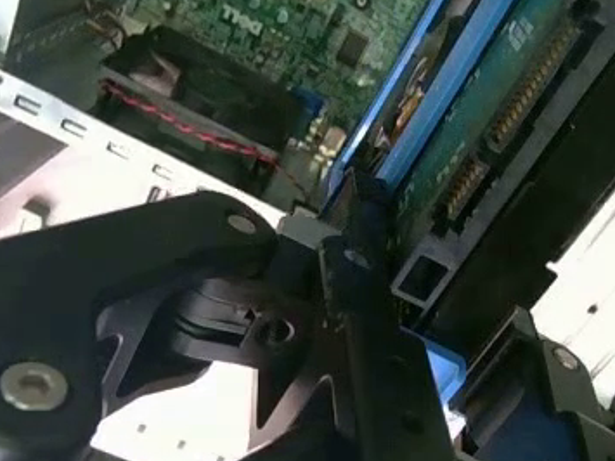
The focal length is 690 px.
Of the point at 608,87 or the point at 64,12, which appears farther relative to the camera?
the point at 64,12

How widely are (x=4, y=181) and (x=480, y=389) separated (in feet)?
1.172

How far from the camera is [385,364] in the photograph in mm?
88

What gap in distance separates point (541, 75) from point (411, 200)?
0.131 feet

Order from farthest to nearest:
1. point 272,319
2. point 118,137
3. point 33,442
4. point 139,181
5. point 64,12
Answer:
point 139,181 > point 64,12 > point 118,137 > point 272,319 > point 33,442

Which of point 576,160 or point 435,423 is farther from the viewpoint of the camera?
point 576,160

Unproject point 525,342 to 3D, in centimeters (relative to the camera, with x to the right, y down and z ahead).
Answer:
(4.1, 2.1, 12.4)

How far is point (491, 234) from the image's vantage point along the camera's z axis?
0.127 meters

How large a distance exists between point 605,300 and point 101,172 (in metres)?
0.401

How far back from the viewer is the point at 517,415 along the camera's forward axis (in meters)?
0.113

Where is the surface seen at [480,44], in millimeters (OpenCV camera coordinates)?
(36, -39, 144)

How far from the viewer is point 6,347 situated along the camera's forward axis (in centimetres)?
7.2

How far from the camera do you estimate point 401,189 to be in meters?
0.156

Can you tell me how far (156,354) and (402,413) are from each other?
41 millimetres

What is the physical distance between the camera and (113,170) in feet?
1.718

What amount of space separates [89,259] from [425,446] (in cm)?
4.8

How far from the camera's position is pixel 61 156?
1.722 feet

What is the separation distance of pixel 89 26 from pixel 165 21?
0.268ft

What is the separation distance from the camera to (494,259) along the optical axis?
0.129 metres

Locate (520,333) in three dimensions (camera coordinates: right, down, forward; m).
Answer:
(0.040, 0.019, 0.124)

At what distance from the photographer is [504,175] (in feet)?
0.404

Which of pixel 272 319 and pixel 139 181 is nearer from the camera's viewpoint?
pixel 272 319

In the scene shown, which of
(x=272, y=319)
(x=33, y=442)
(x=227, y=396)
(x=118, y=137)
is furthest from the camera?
(x=227, y=396)
